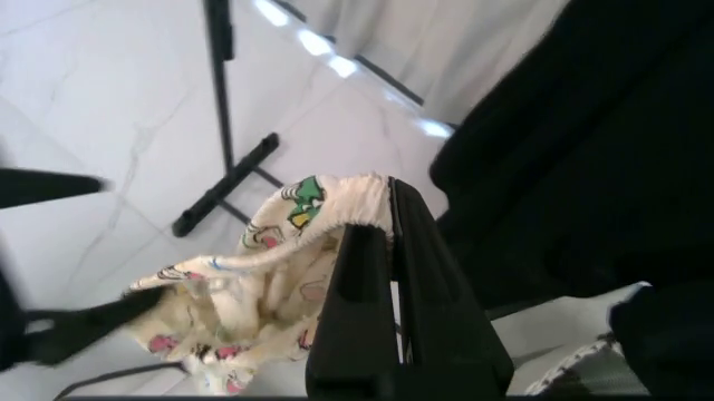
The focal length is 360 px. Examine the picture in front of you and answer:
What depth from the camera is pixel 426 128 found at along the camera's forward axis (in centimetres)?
130.4

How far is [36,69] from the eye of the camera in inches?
41.33

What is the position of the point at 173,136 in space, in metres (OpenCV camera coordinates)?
(-0.529, -0.190, 1.057)

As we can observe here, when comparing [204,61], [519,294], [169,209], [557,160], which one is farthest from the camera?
[204,61]

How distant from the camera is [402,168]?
3.924 ft

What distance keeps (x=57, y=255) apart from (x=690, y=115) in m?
1.12

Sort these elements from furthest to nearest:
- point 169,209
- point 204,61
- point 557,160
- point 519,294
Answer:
point 204,61, point 169,209, point 519,294, point 557,160

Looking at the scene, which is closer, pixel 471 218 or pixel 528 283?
pixel 528 283

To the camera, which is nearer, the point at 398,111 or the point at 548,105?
the point at 548,105

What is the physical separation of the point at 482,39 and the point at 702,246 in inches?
38.45

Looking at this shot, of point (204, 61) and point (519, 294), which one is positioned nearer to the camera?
point (519, 294)

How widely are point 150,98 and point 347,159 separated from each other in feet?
2.08

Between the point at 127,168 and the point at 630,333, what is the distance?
1.10 metres

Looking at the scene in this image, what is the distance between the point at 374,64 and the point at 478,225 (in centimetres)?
96.2

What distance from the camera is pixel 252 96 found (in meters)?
1.19

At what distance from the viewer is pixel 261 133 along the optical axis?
1137 mm

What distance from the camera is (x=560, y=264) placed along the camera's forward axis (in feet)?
1.33

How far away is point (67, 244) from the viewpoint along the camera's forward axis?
85.0 centimetres

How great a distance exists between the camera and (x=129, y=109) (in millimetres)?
1064

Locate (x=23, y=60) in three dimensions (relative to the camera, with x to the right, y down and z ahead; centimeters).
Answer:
(-97.1, -41.4, 105.4)

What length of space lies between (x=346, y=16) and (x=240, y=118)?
51.5 centimetres

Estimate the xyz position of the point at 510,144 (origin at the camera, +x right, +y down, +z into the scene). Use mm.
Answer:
(222, -80, 510)

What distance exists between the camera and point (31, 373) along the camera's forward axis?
2.358ft
